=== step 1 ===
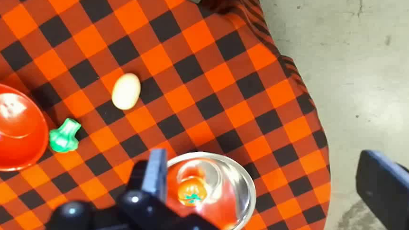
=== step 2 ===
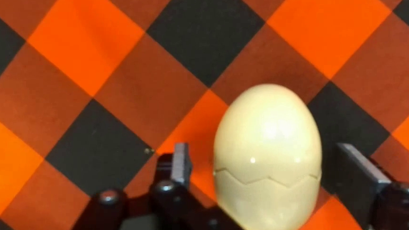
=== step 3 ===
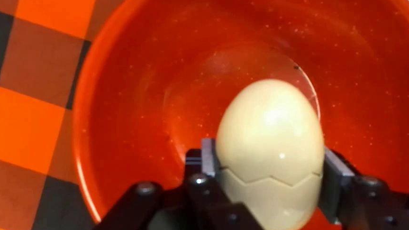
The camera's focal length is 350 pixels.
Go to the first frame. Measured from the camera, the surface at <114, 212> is 114 mm away.
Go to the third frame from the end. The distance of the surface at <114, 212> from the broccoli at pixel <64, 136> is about 513 mm.
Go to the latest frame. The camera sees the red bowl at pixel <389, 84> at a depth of 165 mm.
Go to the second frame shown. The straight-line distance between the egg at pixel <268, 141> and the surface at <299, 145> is 12 mm.
